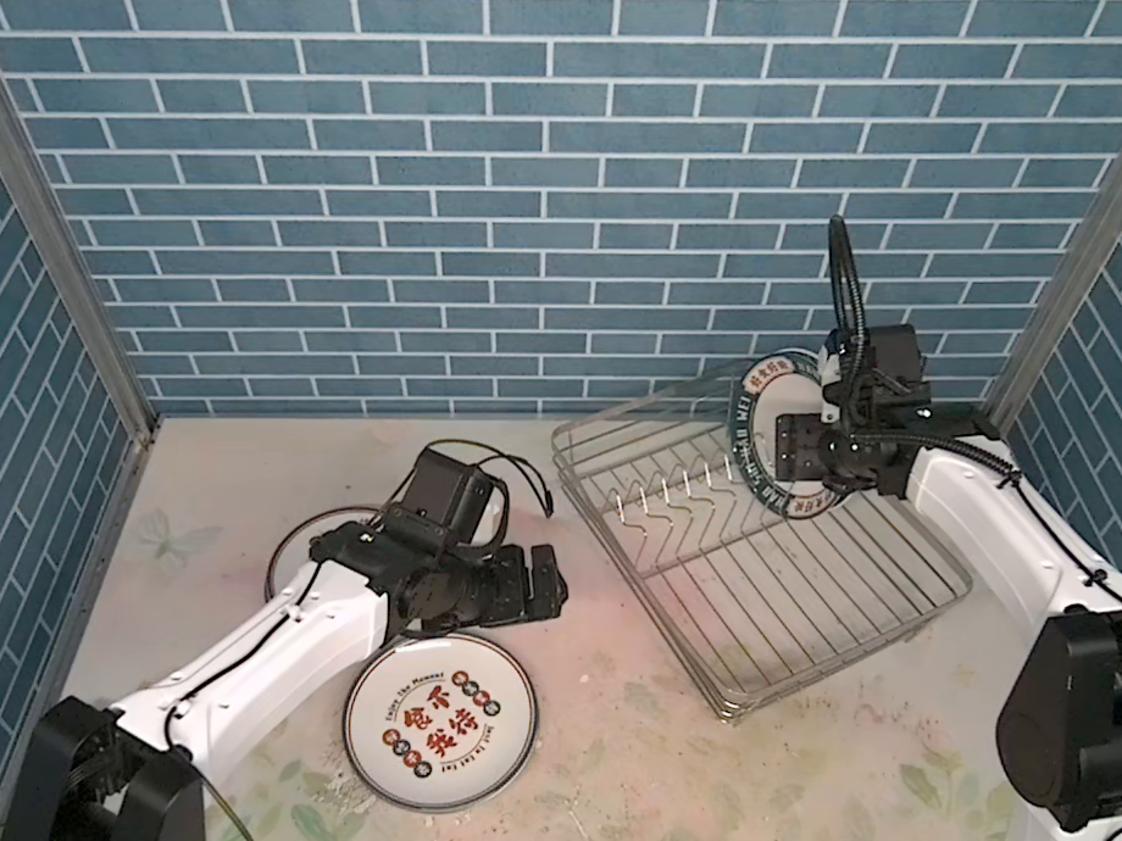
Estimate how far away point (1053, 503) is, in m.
1.152
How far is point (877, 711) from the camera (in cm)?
96.1
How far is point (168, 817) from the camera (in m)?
0.429
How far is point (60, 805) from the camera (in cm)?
45.1
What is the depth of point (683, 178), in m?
0.997
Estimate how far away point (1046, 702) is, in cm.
52.3
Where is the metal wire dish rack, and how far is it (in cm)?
(755, 597), 103.2 cm
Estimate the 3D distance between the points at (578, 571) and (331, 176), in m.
0.530
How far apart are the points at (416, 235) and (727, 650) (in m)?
0.596
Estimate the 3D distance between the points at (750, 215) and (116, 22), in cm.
68.5
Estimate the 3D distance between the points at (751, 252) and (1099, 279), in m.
0.411
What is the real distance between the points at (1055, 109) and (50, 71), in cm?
103.5
